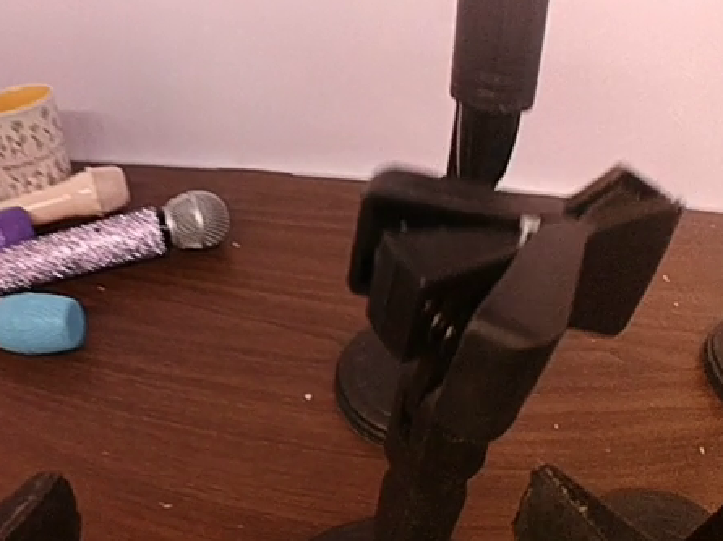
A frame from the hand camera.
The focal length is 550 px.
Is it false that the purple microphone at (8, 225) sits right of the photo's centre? yes
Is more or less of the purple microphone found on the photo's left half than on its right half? more
